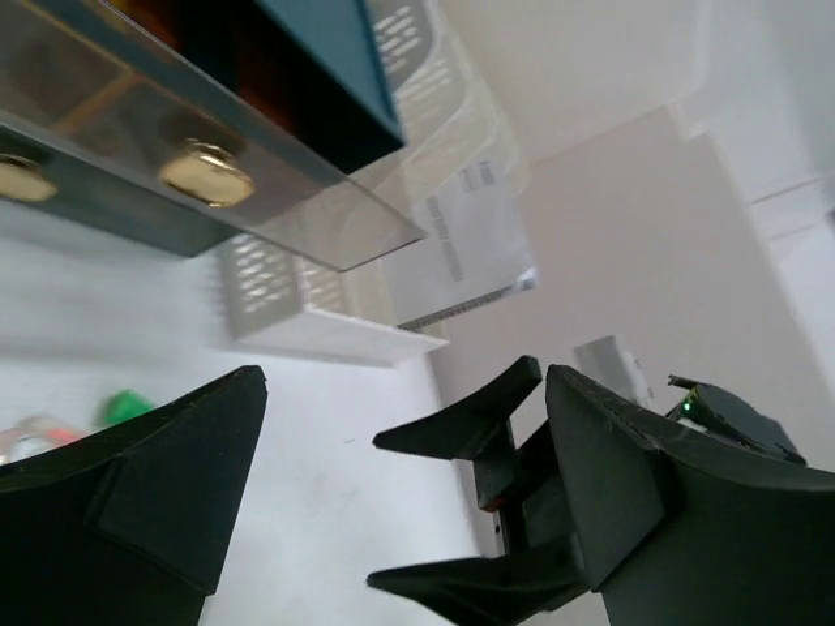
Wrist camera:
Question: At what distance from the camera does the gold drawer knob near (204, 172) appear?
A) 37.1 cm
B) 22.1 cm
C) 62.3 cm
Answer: B) 22.1 cm

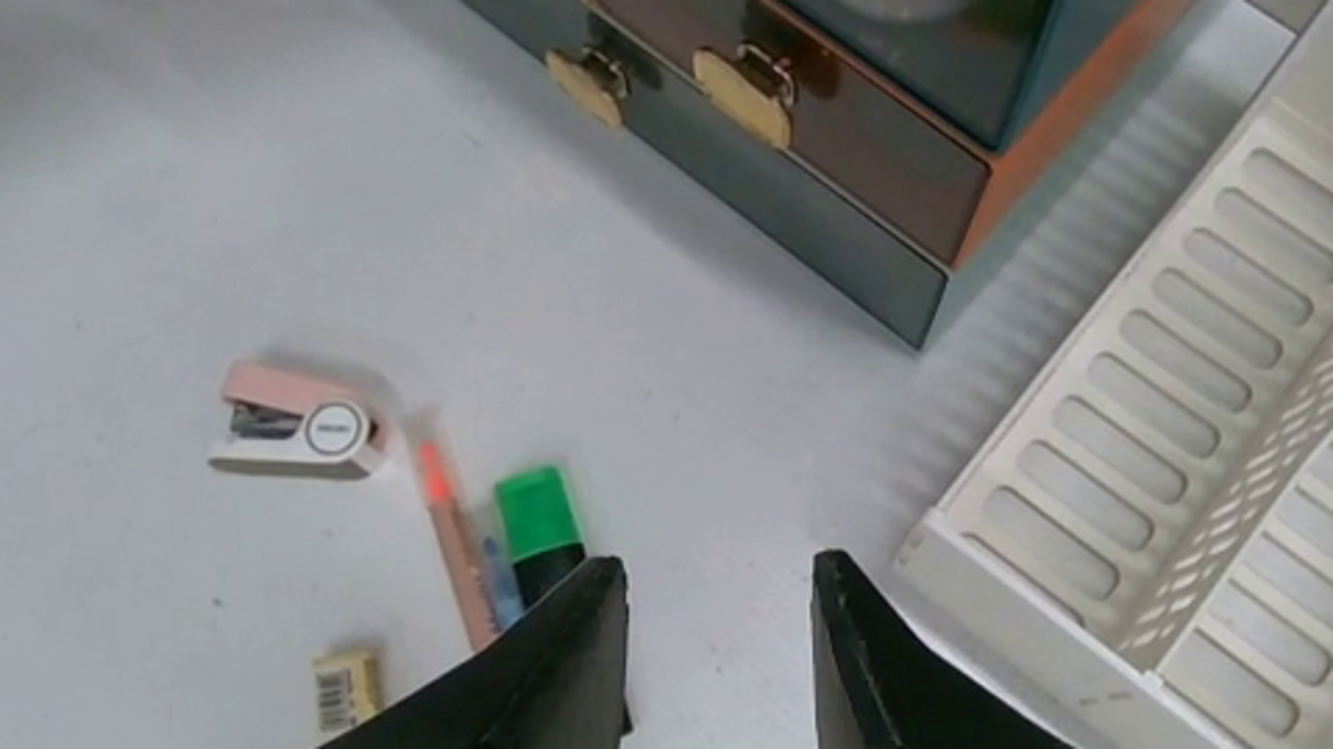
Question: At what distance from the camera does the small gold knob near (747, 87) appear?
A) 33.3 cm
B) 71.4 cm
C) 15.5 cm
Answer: A) 33.3 cm

